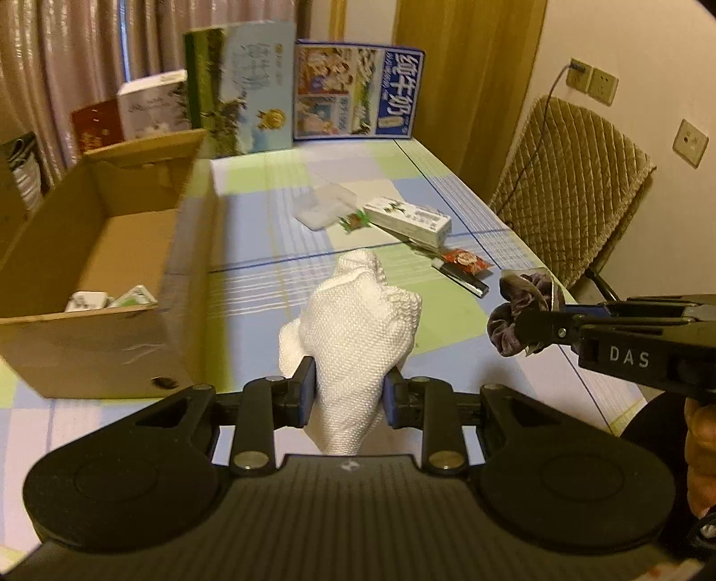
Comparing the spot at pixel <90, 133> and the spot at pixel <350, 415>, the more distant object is the spot at pixel <90, 133>.
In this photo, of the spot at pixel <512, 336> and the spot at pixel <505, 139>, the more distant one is the spot at pixel <505, 139>.
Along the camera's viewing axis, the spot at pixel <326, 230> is 47.2 cm out.
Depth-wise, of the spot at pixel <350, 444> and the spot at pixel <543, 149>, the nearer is the spot at pixel <350, 444>.
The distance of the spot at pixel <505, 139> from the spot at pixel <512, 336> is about 102.8 cm.
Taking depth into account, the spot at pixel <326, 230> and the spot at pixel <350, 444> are 37.4 cm apart.
